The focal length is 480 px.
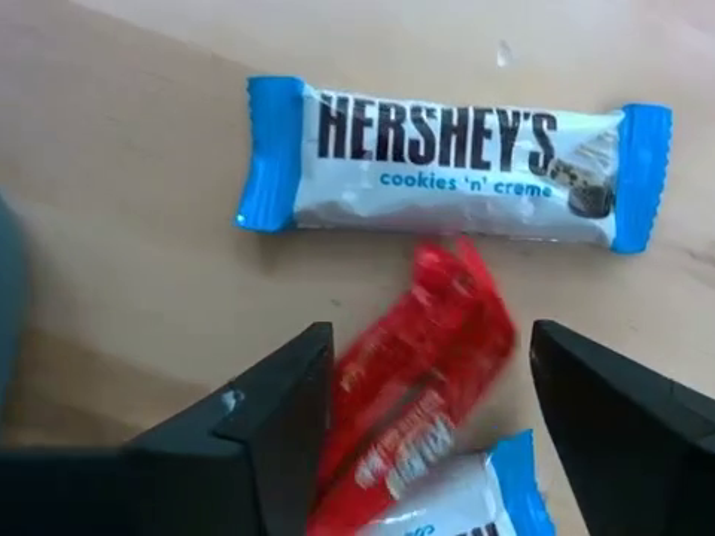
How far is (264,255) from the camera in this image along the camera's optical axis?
11.4 cm

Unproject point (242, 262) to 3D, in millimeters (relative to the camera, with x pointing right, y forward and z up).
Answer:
(-26, 115, 1)

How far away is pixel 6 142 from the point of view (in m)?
0.113

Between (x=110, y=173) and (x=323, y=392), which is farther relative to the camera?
(x=110, y=173)

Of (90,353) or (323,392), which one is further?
(90,353)

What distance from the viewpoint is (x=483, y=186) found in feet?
0.334

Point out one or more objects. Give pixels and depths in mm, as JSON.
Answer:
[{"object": "blue-and-white bar", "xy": [450, 157], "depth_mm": 101}, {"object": "red bar", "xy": [417, 371], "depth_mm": 105}]

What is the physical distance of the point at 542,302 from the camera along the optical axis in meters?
0.114

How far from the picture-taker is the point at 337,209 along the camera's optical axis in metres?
0.103

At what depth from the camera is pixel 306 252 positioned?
0.114 m

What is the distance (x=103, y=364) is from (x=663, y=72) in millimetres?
149

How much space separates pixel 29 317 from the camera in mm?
118

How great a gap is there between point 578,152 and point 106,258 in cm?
10.9

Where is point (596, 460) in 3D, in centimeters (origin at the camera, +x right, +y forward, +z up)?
(4.0, 7.7, -3.2)

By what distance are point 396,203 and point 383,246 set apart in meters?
0.014

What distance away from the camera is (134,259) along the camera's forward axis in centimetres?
11.6

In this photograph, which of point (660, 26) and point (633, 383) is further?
point (660, 26)
